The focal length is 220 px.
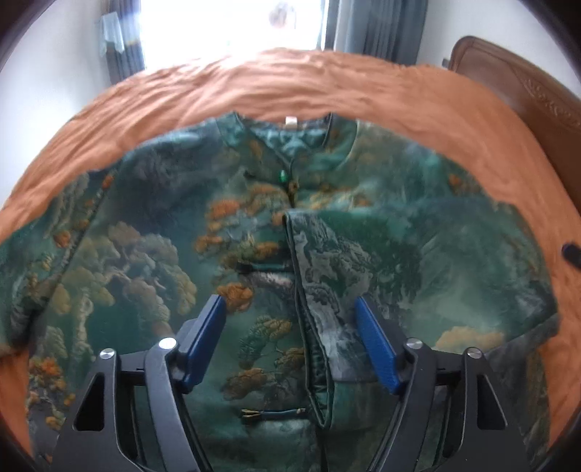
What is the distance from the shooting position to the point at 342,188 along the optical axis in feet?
0.682

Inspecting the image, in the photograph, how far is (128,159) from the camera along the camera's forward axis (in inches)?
7.33

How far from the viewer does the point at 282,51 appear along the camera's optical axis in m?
0.790

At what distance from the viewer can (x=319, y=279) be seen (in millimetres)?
131

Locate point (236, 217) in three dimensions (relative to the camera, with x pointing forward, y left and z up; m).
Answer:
(0.177, 0.042, 0.021)

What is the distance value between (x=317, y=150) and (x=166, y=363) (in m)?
0.240

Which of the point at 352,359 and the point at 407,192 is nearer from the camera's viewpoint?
the point at 352,359

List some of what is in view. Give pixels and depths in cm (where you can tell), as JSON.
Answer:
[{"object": "orange bedspread", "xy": [417, 90], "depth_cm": 61.3}, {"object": "green jacket", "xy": [152, 225], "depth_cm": 16.2}, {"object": "bright window", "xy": [232, 25]}, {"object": "carved wooden headboard", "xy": [526, 94]}]

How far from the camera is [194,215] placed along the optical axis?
0.173m

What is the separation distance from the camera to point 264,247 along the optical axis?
0.533 feet

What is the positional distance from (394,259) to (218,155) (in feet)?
0.622

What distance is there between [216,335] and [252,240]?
8.5cm

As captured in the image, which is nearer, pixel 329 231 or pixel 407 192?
pixel 329 231

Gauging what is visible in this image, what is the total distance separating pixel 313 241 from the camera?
14.4cm

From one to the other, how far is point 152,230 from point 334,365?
164 millimetres

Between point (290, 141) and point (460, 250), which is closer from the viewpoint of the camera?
point (460, 250)

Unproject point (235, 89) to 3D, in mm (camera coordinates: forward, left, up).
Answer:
(376, 109, 315)

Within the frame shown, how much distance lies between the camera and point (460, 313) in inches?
4.89
